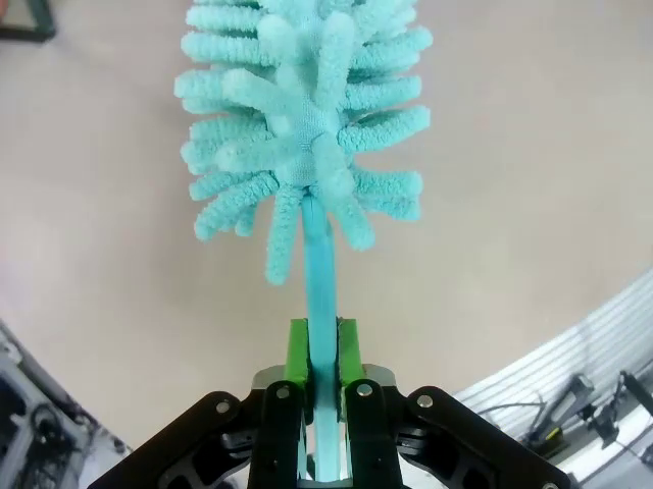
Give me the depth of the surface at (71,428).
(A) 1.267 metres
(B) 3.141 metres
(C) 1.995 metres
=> (A)
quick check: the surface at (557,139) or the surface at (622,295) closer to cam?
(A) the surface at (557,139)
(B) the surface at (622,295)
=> (A)
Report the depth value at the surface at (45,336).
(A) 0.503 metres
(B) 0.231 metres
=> (B)
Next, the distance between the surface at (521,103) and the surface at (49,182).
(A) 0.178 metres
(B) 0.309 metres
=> (B)
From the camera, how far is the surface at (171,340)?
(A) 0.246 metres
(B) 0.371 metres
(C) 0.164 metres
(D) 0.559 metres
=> (A)
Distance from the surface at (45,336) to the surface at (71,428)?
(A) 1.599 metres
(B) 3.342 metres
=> (A)
